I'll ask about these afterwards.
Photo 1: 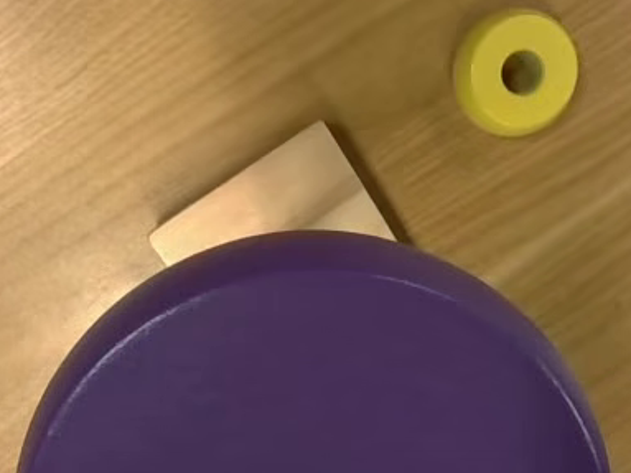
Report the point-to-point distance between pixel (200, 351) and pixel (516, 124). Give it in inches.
8.7 in
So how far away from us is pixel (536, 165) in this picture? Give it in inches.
11.2 in
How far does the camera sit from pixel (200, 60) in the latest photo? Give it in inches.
10.5 in
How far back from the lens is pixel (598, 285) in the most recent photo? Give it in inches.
11.7 in
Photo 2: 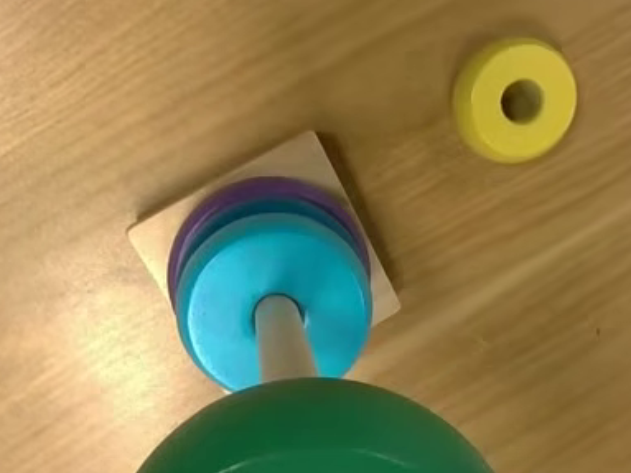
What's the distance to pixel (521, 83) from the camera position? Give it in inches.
10.3 in
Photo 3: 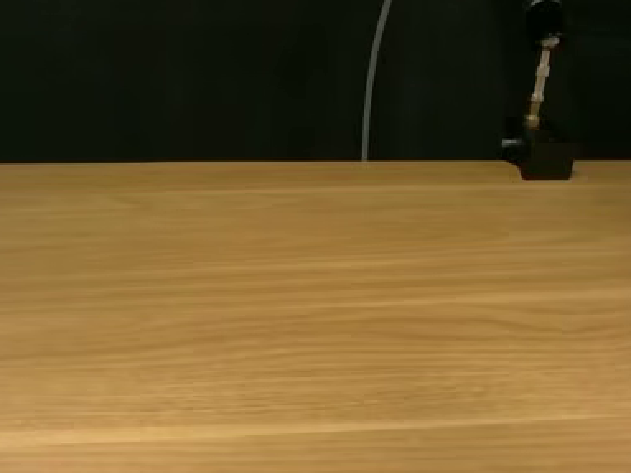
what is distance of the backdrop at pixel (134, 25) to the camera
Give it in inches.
25.1 in
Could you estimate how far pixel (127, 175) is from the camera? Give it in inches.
22.6 in
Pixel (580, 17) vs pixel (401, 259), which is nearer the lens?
pixel (401, 259)
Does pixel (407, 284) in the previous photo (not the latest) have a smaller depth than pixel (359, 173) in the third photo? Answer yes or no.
yes
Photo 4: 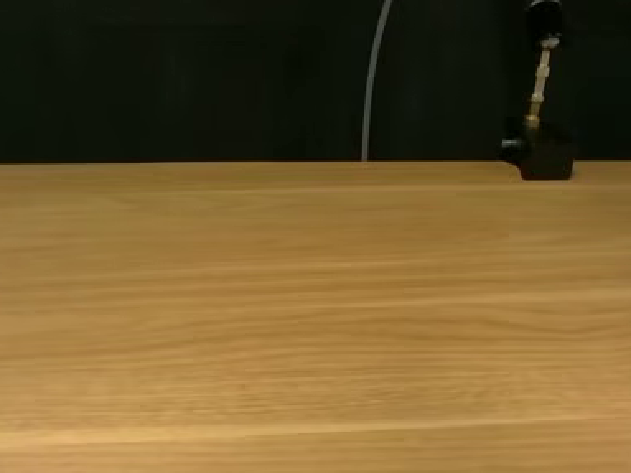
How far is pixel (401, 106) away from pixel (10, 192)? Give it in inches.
15.5 in
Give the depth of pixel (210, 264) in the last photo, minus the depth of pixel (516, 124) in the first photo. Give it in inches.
7.1 in
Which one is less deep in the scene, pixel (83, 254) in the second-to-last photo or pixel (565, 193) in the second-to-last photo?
pixel (83, 254) in the second-to-last photo
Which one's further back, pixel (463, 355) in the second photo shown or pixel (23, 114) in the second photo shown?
pixel (463, 355) in the second photo shown
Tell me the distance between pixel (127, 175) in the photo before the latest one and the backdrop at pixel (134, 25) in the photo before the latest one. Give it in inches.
6.4 in
